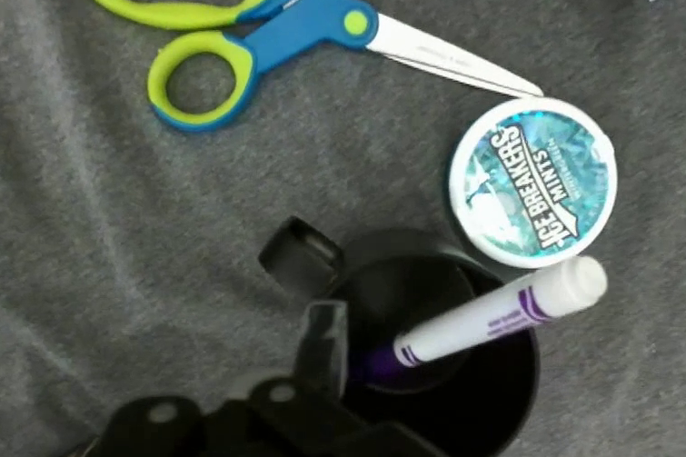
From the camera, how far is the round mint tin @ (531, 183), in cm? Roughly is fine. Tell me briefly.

31 cm from the camera.

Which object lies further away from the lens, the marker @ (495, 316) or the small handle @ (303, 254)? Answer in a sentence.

It would be the small handle.

